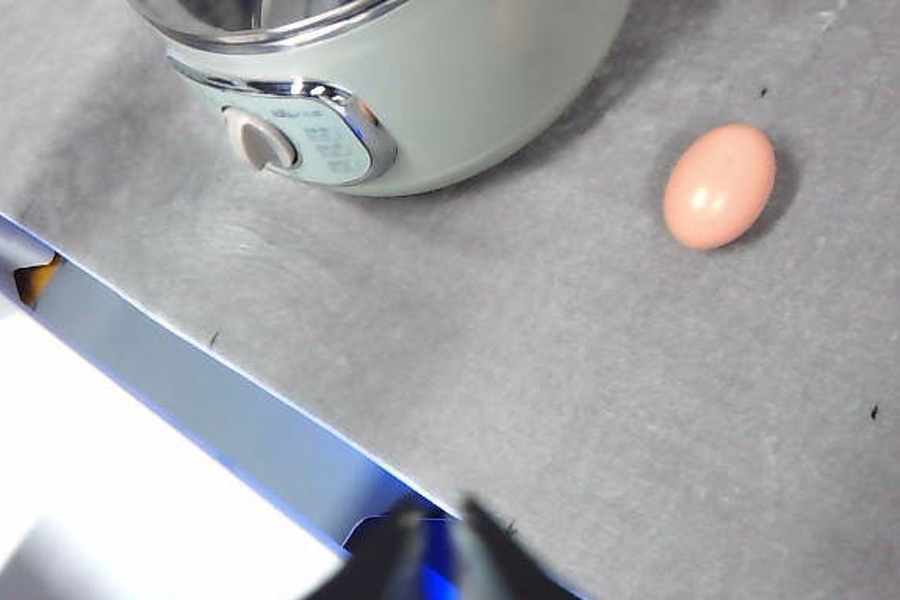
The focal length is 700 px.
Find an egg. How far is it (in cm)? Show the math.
Pixel: (722, 185)
Opposite edges: (684, 151), (755, 222)
Span in pixels = √((755 - 684)² + (222 - 151)²) = 100 px
Real span ≈ 4.5 cm
Distance = focal length × real span / span in pixels = 700 × 4.5 / 100 = 31.5 cm
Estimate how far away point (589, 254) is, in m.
0.357
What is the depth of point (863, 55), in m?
0.335
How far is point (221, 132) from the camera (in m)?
0.475
